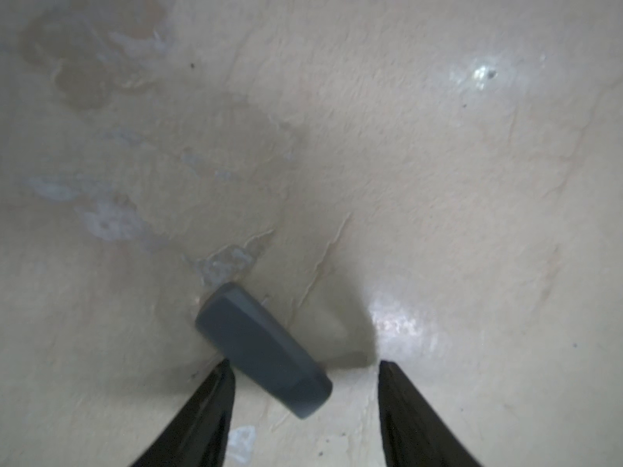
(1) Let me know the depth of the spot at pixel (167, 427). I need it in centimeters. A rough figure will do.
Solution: approximately 7 cm
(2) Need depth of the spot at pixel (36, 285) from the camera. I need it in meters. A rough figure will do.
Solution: approximately 0.08 m
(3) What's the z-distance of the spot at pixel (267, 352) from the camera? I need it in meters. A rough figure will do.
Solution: approximately 0.09 m
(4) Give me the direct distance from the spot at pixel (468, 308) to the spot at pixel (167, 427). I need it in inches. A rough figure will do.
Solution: approximately 4 in
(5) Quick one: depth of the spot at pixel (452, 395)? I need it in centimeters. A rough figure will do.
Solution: approximately 11 cm
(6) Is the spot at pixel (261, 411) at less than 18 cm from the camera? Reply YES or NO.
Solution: YES
